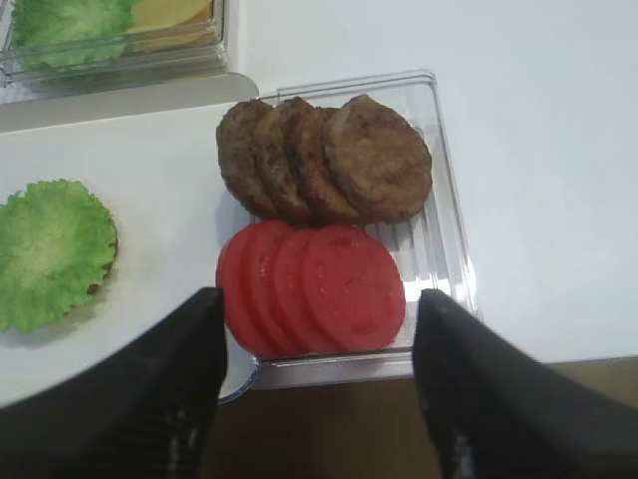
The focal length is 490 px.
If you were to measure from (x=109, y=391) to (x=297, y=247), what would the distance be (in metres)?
0.231

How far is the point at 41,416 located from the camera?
62 mm

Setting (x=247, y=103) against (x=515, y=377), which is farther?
(x=247, y=103)

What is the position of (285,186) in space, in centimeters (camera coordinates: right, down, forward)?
(-2.3, -2.4, 30.6)

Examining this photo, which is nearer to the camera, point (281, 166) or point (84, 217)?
point (281, 166)

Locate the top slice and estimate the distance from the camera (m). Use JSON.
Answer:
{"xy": [354, 285], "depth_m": 0.306}

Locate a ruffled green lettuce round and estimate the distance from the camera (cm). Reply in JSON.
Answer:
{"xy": [50, 251], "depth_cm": 35.4}

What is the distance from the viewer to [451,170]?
35.9 cm

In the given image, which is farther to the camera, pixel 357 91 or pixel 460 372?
pixel 357 91

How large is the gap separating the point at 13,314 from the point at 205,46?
238mm

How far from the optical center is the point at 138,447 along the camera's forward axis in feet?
0.227

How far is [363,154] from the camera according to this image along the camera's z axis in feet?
1.042

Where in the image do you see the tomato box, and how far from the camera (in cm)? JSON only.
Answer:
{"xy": [448, 239], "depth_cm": 34.4}

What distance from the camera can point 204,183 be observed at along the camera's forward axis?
15.17 inches

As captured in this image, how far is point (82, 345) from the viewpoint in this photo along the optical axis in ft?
1.122

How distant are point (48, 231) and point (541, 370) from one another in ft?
1.206

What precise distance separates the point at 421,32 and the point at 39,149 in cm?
34.3

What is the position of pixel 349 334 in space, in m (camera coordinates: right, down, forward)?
(0.016, 0.065, 0.286)

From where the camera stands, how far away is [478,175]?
0.364 m

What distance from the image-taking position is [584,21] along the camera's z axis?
41.1 cm
